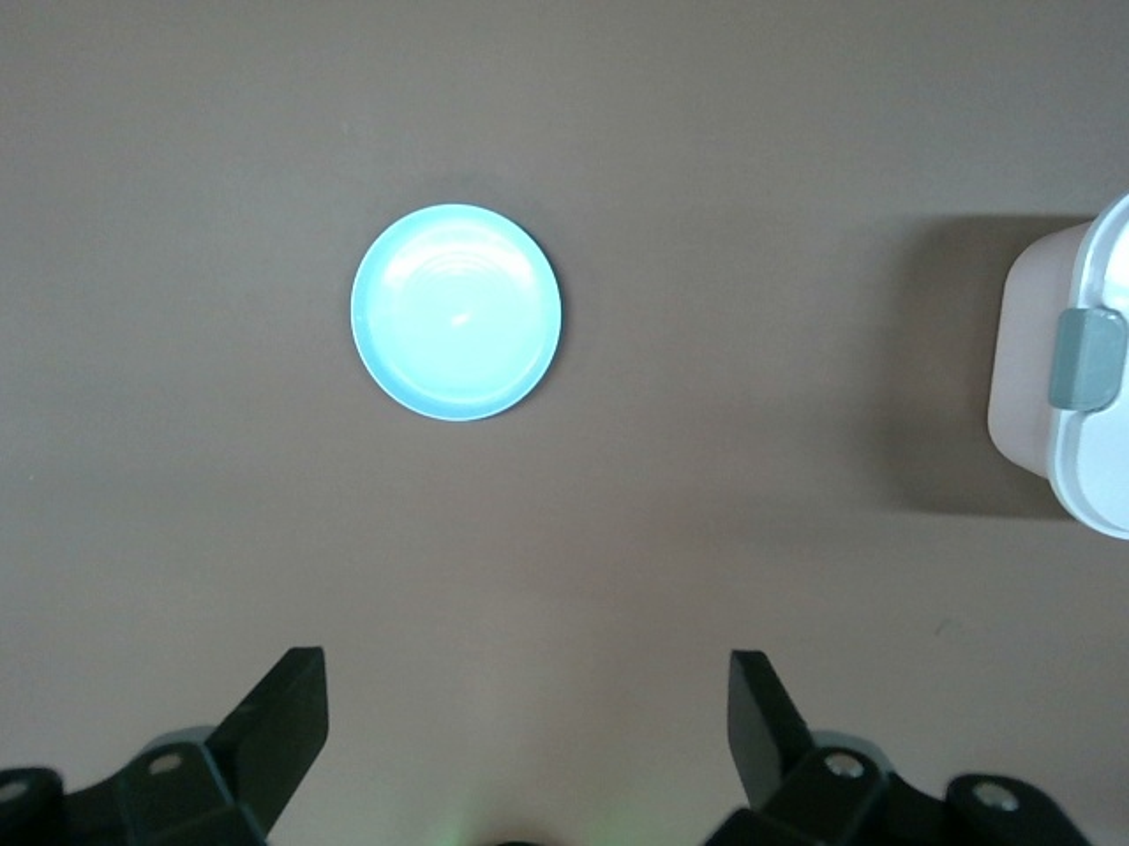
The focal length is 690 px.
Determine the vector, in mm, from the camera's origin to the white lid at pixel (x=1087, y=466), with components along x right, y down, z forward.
(338, 23, 443)
